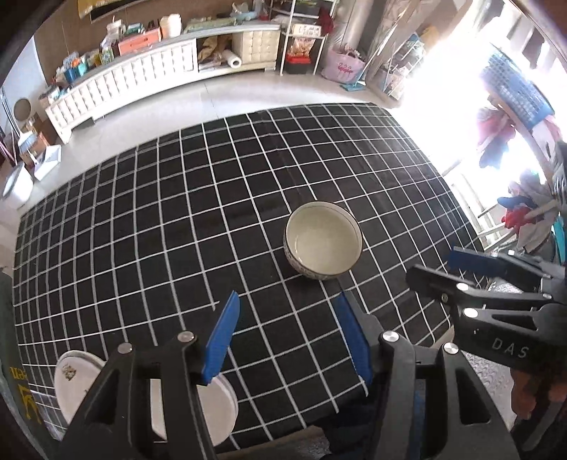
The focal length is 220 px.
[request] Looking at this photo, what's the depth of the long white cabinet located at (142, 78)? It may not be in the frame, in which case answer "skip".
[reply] 86.6 centimetres
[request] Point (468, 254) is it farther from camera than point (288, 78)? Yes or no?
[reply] no
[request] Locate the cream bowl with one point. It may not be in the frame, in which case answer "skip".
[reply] (323, 241)
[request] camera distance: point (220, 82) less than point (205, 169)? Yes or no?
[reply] no
